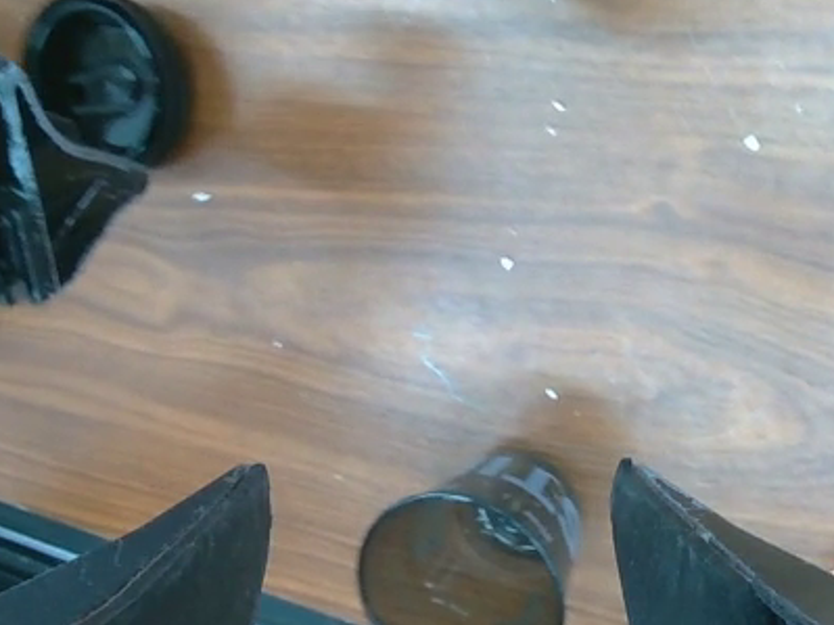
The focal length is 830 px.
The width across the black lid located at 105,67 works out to 8.9 centimeters.
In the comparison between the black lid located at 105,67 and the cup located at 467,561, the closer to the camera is the cup.
